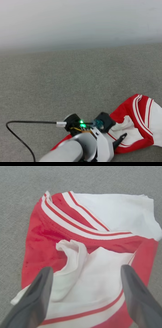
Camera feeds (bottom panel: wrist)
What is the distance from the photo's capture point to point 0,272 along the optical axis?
0.684ft

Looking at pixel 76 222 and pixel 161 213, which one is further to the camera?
pixel 161 213

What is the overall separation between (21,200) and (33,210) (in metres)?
0.048

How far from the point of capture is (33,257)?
0.197m

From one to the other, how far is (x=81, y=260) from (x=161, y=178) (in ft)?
0.901

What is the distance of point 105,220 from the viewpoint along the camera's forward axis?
0.241 m

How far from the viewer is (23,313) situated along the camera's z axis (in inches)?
2.84

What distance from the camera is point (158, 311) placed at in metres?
0.068

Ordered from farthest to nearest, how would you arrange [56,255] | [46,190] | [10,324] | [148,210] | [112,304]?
[46,190] > [148,210] > [56,255] > [112,304] > [10,324]

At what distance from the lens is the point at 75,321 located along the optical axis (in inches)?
5.69

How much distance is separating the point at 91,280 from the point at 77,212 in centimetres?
10.5

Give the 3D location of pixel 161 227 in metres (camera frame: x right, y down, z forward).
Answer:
(0.127, -0.032, 0.263)

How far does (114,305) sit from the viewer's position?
0.161m

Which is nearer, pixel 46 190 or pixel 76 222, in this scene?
pixel 76 222

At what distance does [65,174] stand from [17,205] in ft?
0.373

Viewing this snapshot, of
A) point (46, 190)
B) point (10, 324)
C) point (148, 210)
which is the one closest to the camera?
point (10, 324)

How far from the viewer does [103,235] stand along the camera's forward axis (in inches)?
8.04

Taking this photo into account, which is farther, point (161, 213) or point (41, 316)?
point (161, 213)

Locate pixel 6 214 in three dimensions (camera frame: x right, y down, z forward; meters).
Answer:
(-0.110, -0.048, 0.266)

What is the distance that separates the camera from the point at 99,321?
0.150 metres

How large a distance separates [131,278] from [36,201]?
0.233m

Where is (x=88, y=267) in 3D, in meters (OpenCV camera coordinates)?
(0.009, 0.022, 0.184)

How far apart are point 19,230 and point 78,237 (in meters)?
0.094
